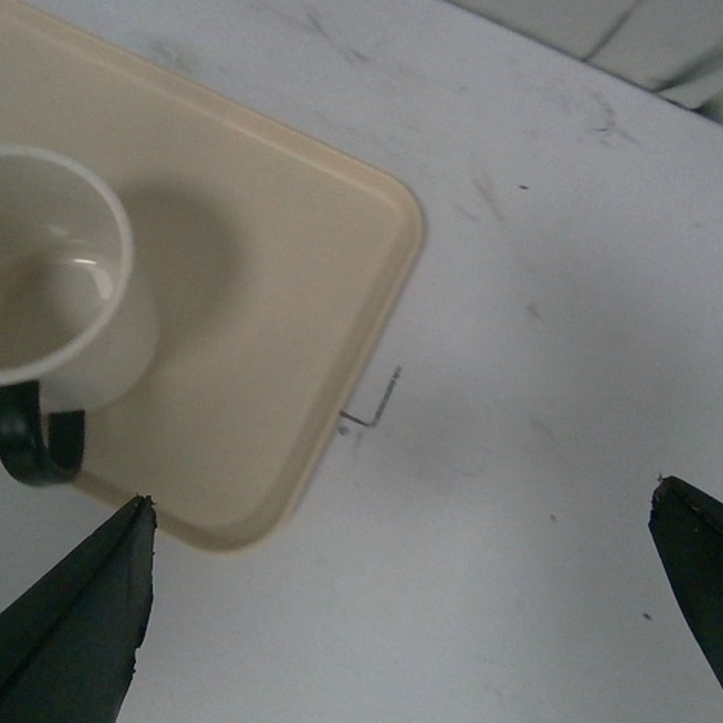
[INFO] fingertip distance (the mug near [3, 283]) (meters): 0.268
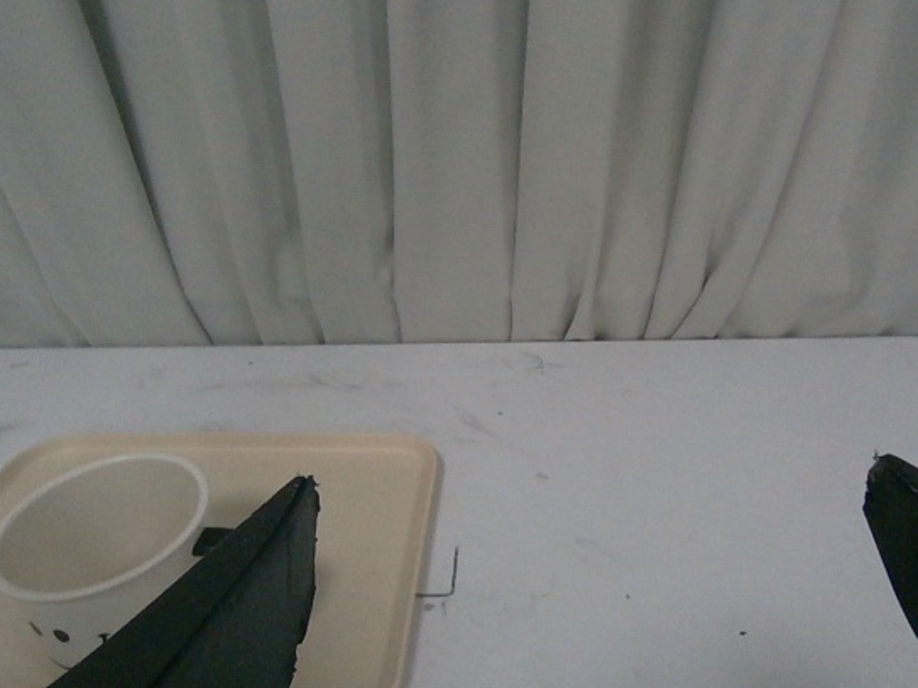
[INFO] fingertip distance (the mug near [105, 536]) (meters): 0.371
